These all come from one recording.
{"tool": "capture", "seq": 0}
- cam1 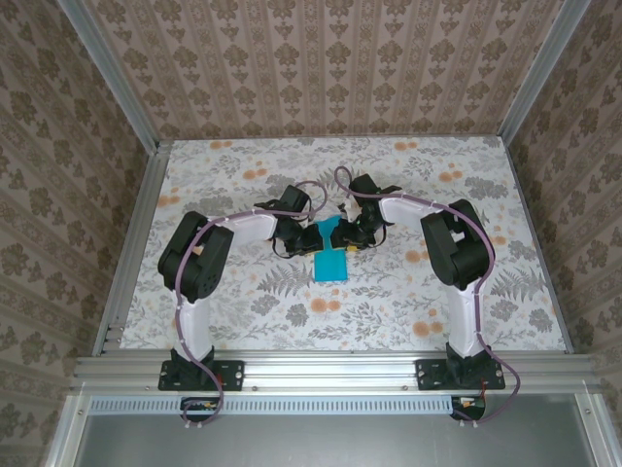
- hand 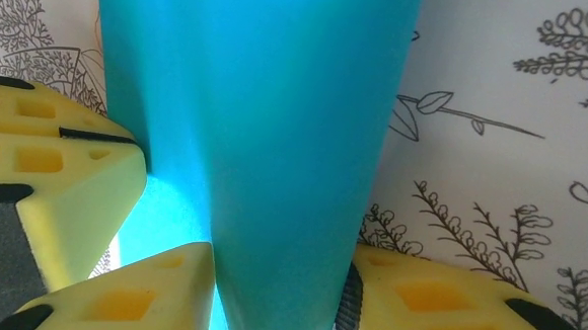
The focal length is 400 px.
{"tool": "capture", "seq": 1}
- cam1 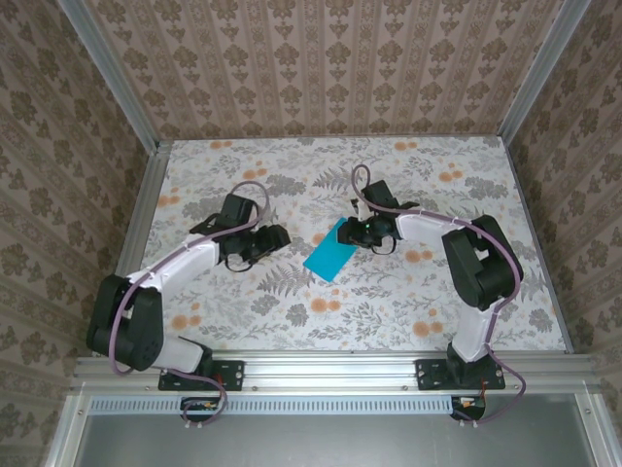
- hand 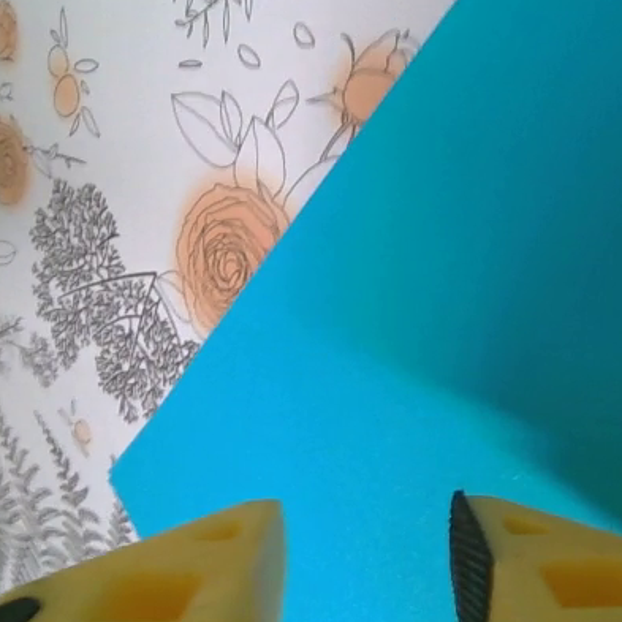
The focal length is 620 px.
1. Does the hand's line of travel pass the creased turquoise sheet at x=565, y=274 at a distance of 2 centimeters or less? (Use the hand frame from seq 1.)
No.
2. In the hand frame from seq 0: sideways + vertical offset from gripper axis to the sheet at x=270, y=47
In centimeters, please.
Approximately 0.2 centimeters to the left and 5.3 centimeters up.
